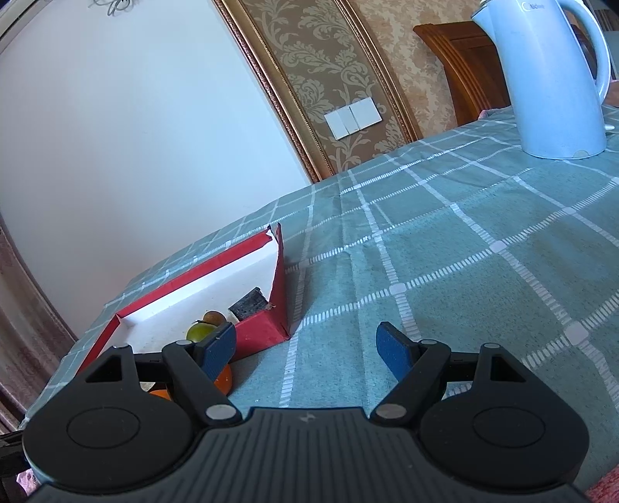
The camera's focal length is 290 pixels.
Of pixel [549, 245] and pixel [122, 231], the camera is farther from pixel [122, 231].
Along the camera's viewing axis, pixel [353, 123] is 33in out.
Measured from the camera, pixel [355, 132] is 33in away.
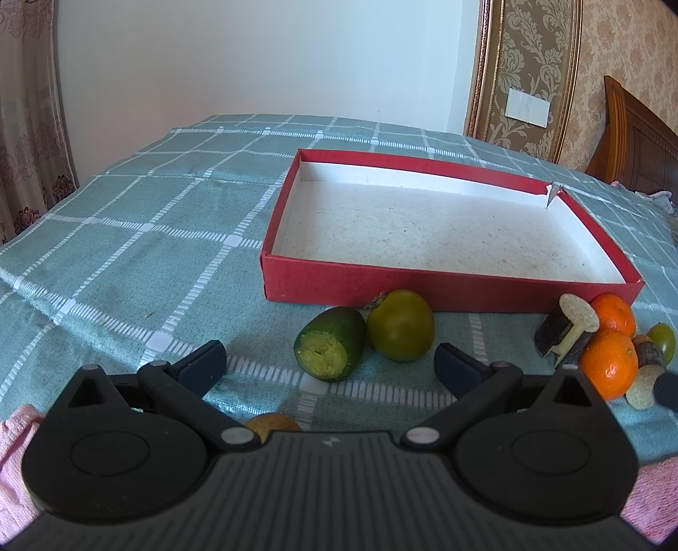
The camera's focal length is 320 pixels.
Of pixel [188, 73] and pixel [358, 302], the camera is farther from pixel [188, 73].
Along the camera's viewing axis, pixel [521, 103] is 28in out.
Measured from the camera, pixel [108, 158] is 30in away.
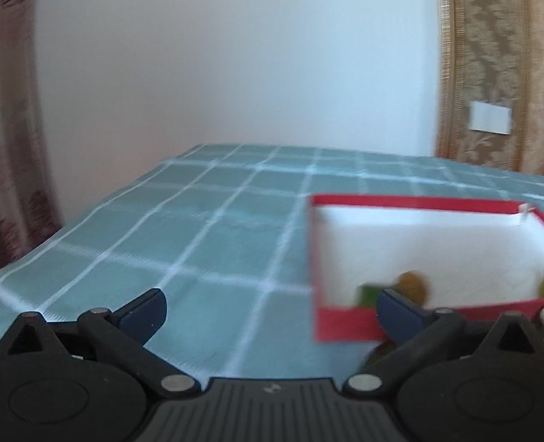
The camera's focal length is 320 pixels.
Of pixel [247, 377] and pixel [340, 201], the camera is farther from pixel [340, 201].
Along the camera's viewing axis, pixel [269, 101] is 33in out.
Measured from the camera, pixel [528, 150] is 35in away.
